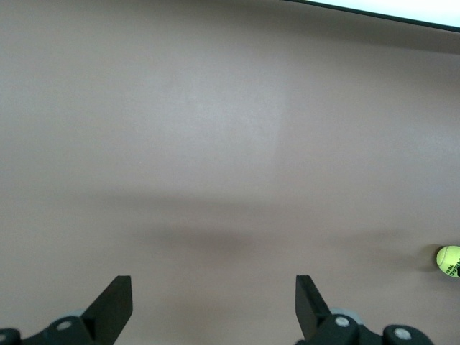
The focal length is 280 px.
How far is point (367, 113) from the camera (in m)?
0.577
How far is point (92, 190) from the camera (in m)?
0.553
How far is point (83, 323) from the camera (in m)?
0.107
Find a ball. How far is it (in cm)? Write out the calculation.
Position in the image: (448, 259)
Edges: (447, 246), (447, 274)
Apparent size = 274 - 246 = 28 px
Actual size ≈ 6.2 cm
Distance from the camera = focal length * actual size / apparent size = 280 * 6.2 / 28 = 62.0 cm
